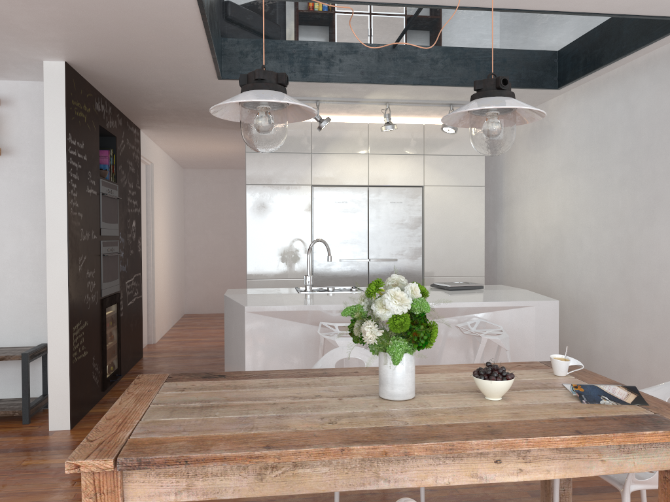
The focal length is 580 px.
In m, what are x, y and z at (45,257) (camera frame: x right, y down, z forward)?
(-2.21, 0.05, 4.44)

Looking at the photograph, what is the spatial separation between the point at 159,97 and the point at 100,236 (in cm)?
128

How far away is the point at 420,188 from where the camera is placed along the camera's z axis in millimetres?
5814

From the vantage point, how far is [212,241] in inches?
396

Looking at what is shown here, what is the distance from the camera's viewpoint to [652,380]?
3769mm

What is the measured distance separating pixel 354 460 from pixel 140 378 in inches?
44.7

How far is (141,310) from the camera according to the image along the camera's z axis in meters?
6.32

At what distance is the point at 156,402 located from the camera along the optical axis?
2023 mm

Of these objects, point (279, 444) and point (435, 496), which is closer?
point (279, 444)

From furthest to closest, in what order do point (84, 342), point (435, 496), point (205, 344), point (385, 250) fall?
point (205, 344)
point (385, 250)
point (84, 342)
point (435, 496)

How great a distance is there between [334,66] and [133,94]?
1.72m

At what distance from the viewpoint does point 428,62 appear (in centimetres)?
453

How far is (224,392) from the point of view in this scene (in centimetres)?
216

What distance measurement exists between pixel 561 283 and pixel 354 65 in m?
2.49

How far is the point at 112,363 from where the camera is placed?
16.6 feet

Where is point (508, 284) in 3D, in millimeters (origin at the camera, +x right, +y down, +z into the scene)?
(1776, 339, 5955)

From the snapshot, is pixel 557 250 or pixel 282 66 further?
pixel 557 250

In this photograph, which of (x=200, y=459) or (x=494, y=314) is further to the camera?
(x=494, y=314)

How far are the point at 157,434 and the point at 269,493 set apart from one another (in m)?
0.38

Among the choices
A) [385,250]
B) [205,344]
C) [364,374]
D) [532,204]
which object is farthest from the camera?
[205,344]

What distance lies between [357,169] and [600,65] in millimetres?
2377

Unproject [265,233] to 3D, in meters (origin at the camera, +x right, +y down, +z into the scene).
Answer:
(-0.67, -0.17, 5.61)

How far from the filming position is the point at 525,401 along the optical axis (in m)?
2.03
